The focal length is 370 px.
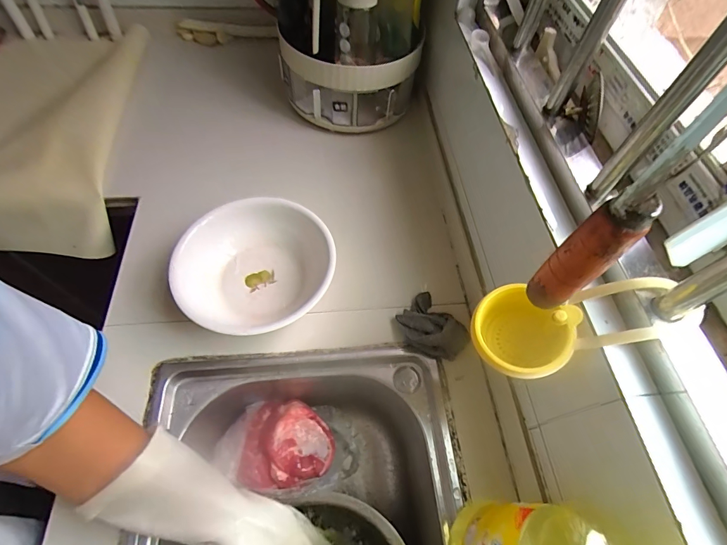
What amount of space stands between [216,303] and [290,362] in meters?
0.128

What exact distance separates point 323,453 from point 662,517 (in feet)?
1.256

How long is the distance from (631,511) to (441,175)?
69.6 centimetres

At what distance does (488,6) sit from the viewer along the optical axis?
57.0cm

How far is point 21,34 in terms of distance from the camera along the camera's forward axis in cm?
86.4

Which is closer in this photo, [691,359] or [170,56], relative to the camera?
[691,359]

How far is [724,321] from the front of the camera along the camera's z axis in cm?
31.8

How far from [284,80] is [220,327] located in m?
0.583

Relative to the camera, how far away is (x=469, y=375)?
0.515m

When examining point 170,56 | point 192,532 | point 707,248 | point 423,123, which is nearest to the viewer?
point 707,248

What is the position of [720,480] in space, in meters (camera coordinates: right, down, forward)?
(0.241, 0.140, 0.248)

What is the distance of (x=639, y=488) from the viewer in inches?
13.68

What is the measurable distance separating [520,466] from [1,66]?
4.498 feet

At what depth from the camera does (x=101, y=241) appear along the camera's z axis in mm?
651

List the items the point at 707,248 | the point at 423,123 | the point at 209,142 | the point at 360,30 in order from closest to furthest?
the point at 707,248 < the point at 360,30 < the point at 423,123 < the point at 209,142

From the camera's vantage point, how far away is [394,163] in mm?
845

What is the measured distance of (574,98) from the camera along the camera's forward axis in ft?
1.376

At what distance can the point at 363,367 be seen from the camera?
1.736ft

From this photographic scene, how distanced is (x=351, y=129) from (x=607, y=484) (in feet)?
2.220

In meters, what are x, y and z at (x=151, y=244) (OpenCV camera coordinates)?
(-0.398, -0.053, 0.692)

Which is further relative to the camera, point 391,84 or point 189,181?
point 189,181

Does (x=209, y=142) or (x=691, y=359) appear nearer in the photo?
(x=691, y=359)

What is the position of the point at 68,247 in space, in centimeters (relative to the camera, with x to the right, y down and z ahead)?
(-53.0, -4.5, 66.0)
